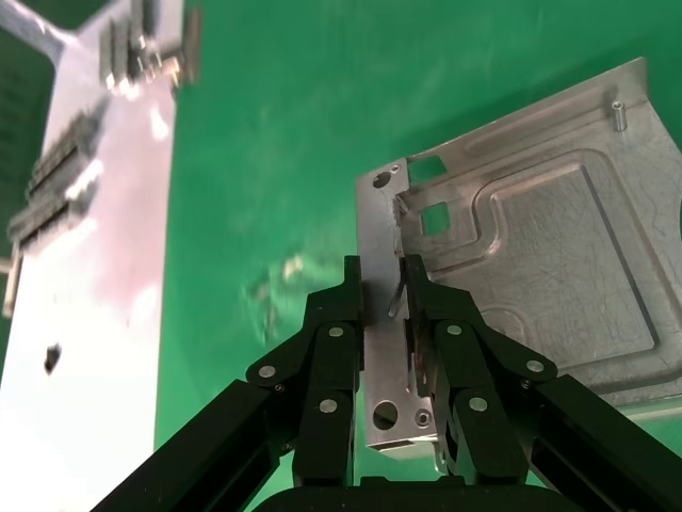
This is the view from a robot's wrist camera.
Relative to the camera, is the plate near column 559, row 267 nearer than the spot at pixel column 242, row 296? yes
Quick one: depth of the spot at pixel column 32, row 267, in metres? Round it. ~0.64 m
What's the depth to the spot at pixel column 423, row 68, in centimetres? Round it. ~24 cm
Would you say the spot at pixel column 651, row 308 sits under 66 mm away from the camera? no
